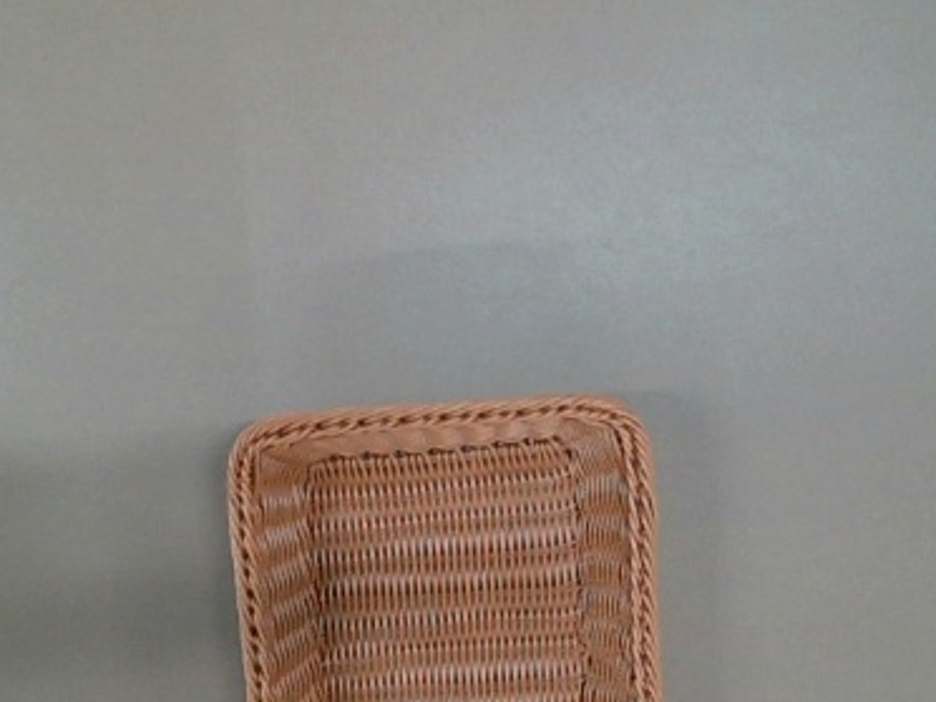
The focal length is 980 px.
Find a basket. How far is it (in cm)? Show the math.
Location: (446, 574)
Edges: (249, 693), (658, 668)
Apparent size = √((658 - 249)² + (693 - 668)²) = 410 px
True size ≈ 24.4 cm
Depth = focal length × true size / apparent size = 980 × 24.4 / 410 = 58.3 cm
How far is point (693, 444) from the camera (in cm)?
61.5
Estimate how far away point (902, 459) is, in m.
0.614
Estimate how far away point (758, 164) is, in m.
0.594
